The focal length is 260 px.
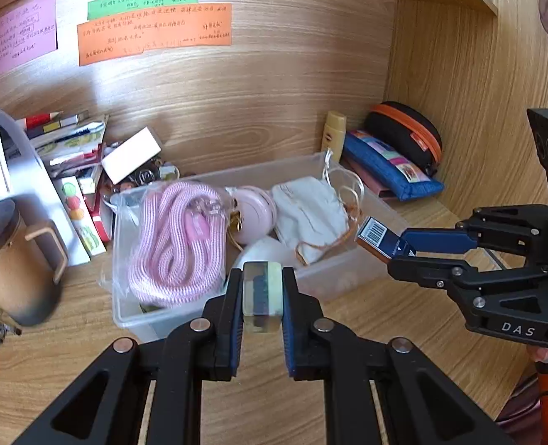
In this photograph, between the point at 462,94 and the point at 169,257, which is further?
the point at 462,94

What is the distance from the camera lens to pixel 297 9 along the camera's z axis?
0.28m

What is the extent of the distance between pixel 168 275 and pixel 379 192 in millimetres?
337

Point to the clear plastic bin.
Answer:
(127, 313)

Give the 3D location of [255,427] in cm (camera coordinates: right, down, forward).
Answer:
(-1.2, 15.9, 15.1)

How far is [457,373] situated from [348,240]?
0.685ft

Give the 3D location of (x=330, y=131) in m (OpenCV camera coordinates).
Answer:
(0.097, -0.154, 0.409)

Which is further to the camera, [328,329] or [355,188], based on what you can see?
[355,188]

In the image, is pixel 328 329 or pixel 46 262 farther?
pixel 46 262

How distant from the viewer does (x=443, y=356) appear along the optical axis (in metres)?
0.19

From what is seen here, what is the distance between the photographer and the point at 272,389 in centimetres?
17.9

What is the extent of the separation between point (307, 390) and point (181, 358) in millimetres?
162

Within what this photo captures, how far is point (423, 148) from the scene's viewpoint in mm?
347

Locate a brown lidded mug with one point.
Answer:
(11, 259)

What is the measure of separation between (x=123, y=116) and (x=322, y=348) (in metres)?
0.35

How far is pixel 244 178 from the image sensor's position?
0.30 m

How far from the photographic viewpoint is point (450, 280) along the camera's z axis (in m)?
0.12

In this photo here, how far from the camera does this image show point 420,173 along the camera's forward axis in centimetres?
36.5

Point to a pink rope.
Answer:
(177, 242)

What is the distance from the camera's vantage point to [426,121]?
34.5cm
